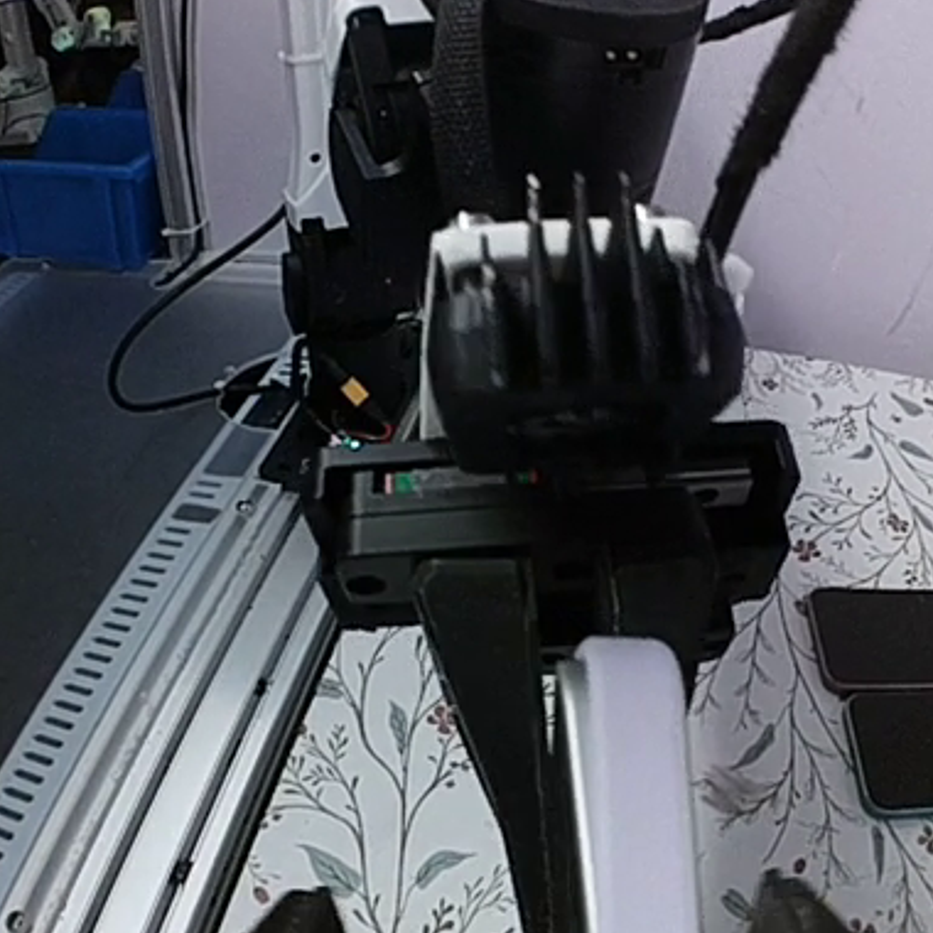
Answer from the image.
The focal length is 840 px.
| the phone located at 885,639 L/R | right |
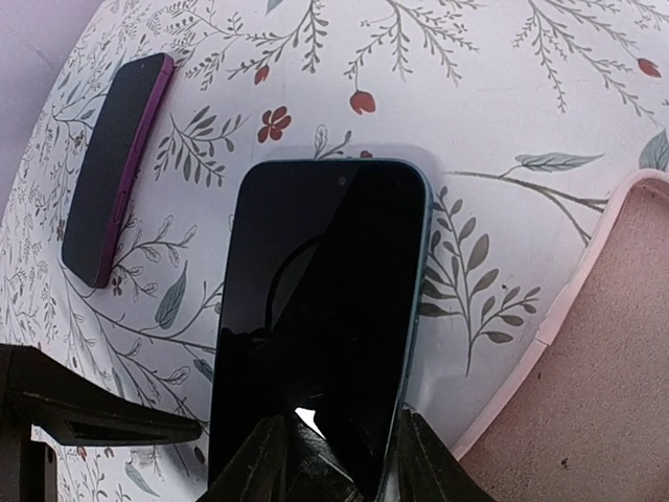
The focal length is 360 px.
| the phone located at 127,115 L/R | left |
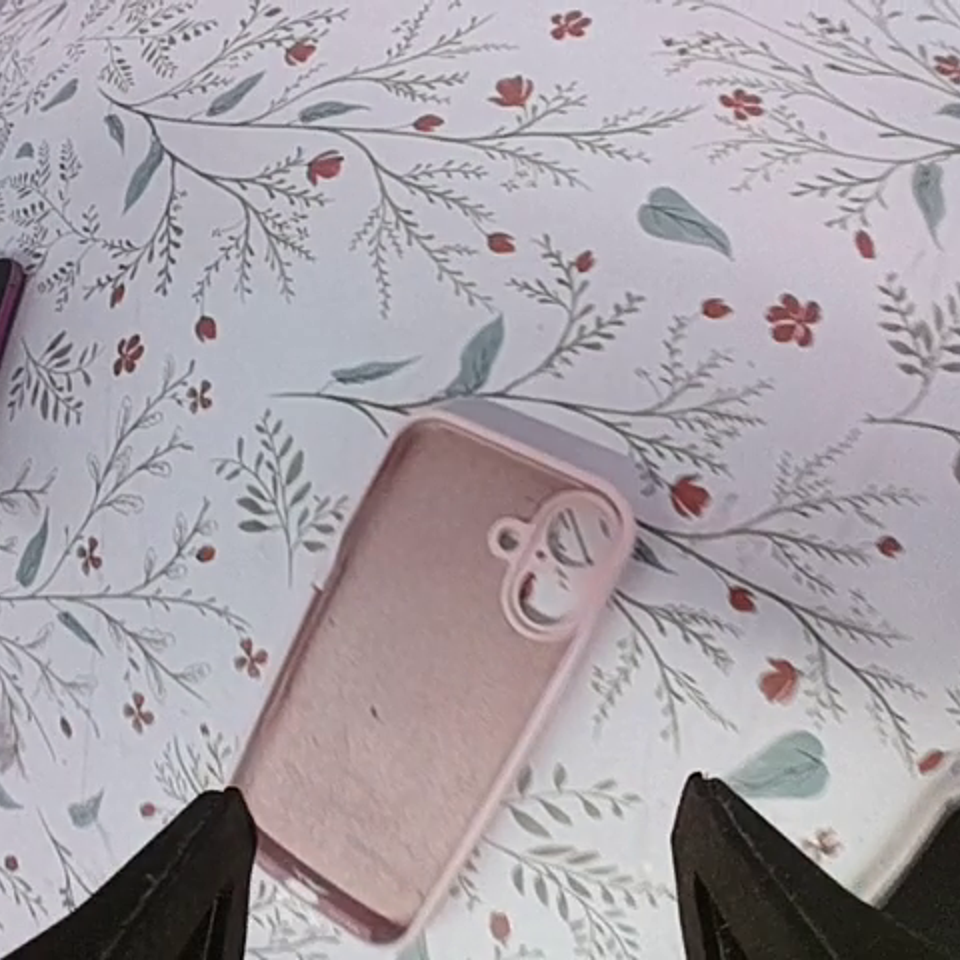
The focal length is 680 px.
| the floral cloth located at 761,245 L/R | right |
